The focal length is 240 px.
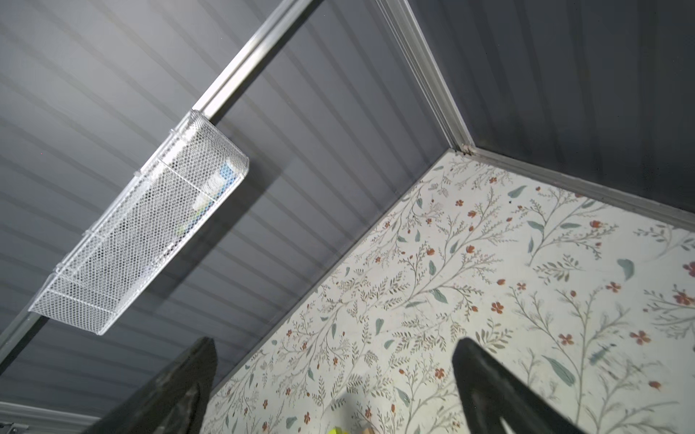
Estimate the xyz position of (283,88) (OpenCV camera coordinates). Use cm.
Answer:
(-10.1, -22.8, 47.9)

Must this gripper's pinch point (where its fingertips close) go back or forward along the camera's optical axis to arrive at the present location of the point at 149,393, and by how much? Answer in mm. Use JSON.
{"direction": "back", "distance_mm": 30}

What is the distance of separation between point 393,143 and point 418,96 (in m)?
0.113

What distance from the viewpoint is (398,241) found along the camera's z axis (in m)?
0.570

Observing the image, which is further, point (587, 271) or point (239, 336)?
point (239, 336)

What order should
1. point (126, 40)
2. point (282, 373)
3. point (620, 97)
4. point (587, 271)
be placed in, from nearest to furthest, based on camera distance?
1. point (620, 97)
2. point (587, 271)
3. point (126, 40)
4. point (282, 373)

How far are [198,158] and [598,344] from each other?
1.943ft

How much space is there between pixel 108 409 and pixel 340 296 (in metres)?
0.714

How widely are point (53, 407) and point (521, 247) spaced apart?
1.112m

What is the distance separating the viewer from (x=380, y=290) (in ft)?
1.731

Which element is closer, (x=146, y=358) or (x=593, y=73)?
(x=593, y=73)

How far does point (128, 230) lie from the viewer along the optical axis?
441mm

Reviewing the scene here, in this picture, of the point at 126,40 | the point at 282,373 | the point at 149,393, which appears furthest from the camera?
the point at 282,373

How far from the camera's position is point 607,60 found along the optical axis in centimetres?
27.1

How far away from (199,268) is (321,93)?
0.467 m

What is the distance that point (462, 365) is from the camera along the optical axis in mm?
90

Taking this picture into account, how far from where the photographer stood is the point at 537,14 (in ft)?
0.960

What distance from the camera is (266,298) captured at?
0.678m

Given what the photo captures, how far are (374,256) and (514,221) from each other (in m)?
0.290

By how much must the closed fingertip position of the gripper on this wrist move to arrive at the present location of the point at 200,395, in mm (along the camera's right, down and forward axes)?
(-44, 7, -13)

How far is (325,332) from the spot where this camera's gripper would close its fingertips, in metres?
0.515

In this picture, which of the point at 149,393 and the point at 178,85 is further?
the point at 178,85

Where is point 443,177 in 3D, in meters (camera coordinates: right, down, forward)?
(0.262, -0.077, 0.587)

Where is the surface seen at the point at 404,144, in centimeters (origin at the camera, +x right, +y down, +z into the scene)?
(17.6, -15.9, 61.4)

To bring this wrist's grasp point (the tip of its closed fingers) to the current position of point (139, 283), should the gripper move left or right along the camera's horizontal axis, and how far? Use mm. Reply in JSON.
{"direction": "left", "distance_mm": 333}

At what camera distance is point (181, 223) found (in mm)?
422

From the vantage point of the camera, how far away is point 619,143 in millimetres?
327
